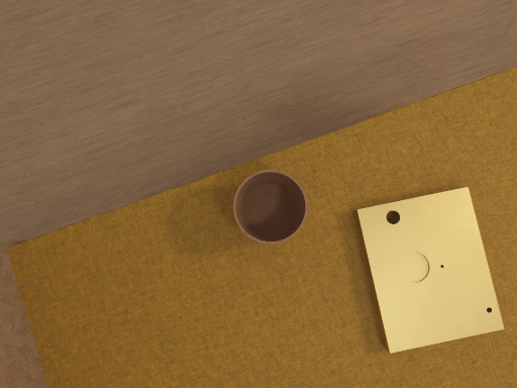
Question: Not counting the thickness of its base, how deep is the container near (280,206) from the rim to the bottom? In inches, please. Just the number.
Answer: 3.5

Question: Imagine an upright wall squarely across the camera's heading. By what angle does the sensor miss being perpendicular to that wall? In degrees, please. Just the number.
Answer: 5

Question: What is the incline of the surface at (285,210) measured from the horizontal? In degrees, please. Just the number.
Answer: 0

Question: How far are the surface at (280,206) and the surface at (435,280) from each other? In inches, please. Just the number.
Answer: 9.9

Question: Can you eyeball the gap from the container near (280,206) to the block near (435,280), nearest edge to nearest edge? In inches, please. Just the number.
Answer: 3.3

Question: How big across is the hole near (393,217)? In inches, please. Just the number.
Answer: 0.8

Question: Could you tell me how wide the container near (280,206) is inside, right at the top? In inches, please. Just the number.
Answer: 3.7

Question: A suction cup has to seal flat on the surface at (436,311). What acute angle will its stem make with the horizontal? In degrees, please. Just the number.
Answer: 90

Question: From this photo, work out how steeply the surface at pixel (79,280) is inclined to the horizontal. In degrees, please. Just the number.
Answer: 0

